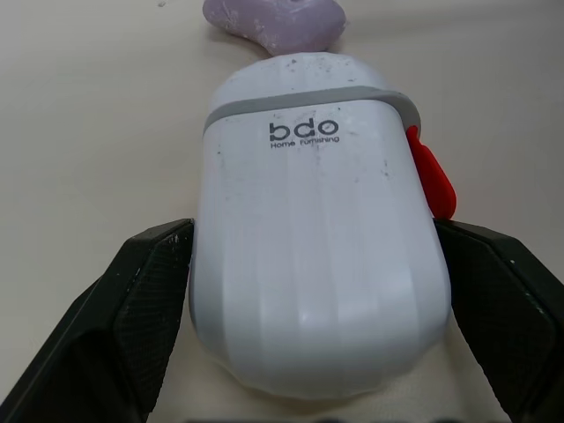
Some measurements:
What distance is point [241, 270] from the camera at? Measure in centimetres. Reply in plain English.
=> About 7.4 cm from the camera.
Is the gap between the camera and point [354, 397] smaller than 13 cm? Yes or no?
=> Yes
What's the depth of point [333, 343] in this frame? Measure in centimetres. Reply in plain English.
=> It's roughly 6.6 cm from the lens.
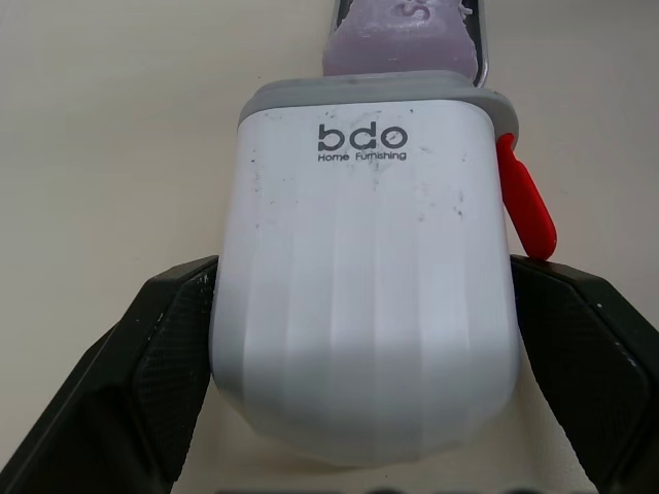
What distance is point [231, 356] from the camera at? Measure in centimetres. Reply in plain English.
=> About 6.9 cm from the camera.
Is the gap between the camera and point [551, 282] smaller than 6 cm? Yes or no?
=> No
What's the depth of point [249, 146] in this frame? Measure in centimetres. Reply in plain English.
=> It's roughly 8.7 cm from the lens.
